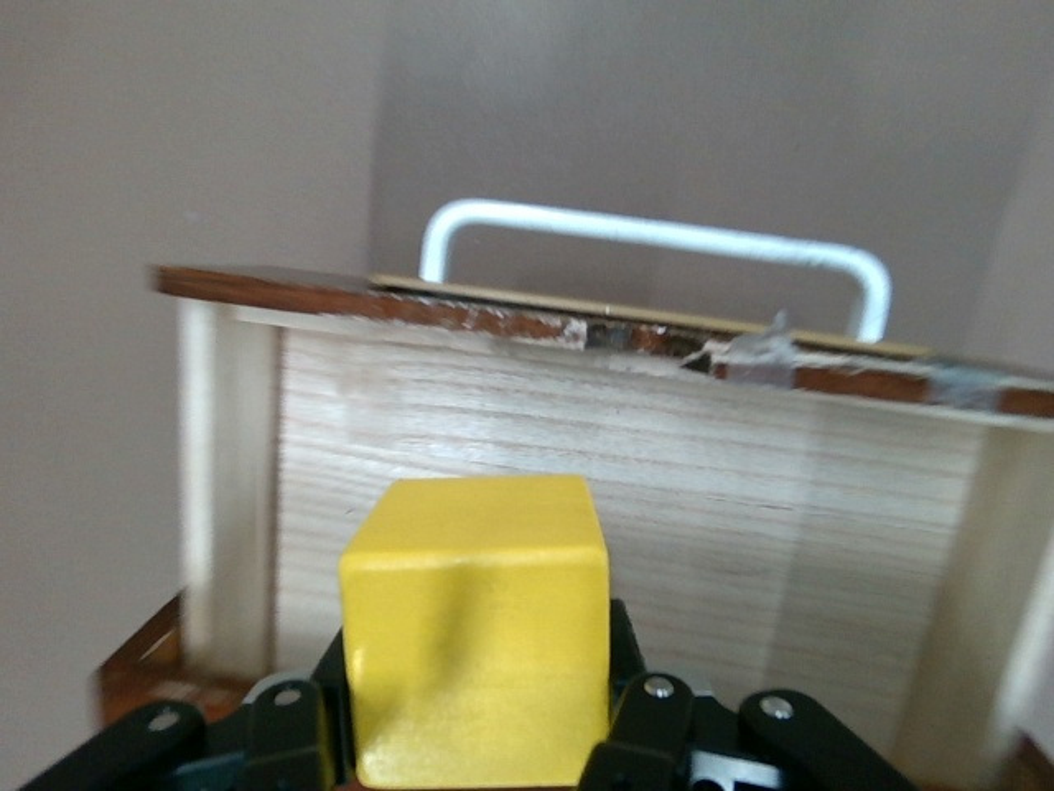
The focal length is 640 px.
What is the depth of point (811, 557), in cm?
27.8
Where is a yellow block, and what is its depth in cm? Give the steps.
Pixel: (475, 623)
Edge pixels: (343, 636), (610, 628)
Size in the image = sqrt((610 - 343)^2 + (636 - 628)^2) = 267 px
Physical size ≈ 5.1 cm
Depth = focal length * physical size / size in the image = 640 * 5.1 / 267 = 12.2 cm
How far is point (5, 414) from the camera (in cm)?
42.2
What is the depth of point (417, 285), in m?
0.221
